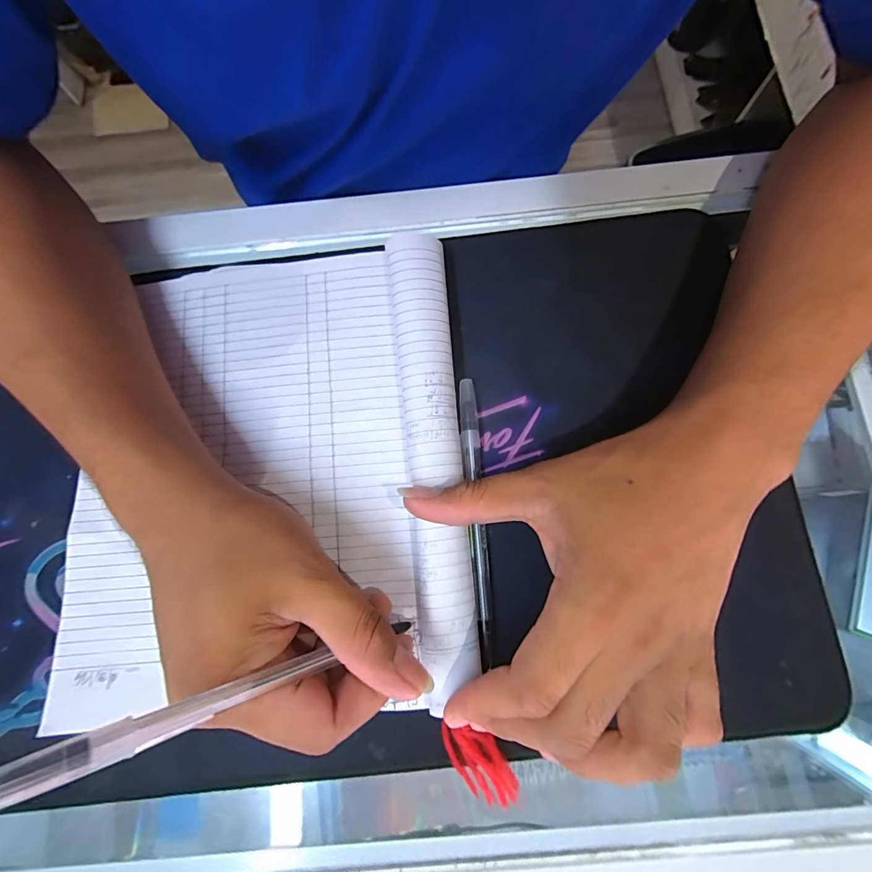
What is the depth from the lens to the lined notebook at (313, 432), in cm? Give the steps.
Edge pixels: (391, 236), (388, 712)
Physical size parallel to the image plane: about 26.0 cm
Size in pixels = sqrt((391 - 388)^2 + (712 - 236)^2) = 476 px
Focal length: about 420 px
Depth = focal length * physical size / size in pixels = 420 * 26.0 / 476 = 22.9 cm
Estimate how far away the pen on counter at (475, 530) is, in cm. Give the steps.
Edge pixels: (464, 378), (488, 667)
Physical size parallel to the image plane: about 15.8 cm
Size in pixels = sqrt((488 - 464)^2 + (667 - 378)^2) = 290 px
Depth = focal length * physical size / size in pixels = 420 * 15.8 / 290 = 22.9 cm
